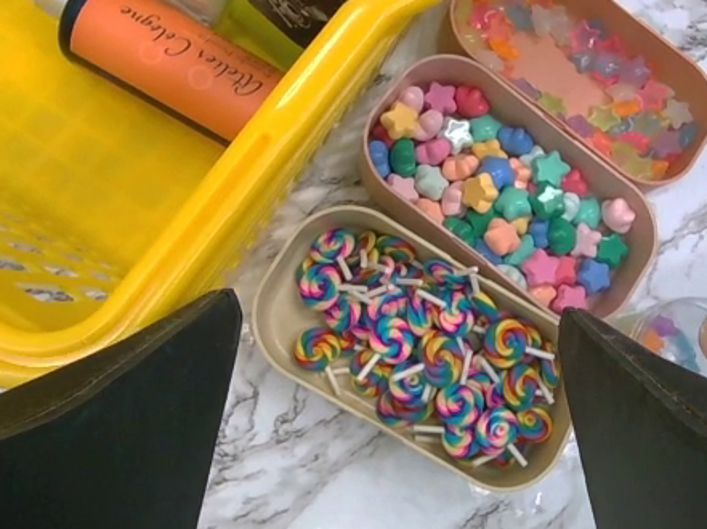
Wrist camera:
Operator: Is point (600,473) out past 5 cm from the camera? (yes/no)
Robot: yes
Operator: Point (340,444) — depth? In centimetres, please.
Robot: approximately 37.0 cm
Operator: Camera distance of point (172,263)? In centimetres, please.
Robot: approximately 14.4 cm
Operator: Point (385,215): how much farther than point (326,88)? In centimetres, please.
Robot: approximately 20.0 cm
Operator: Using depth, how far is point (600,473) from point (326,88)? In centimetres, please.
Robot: approximately 10.4 cm
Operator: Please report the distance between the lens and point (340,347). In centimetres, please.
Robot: approximately 36.6 cm
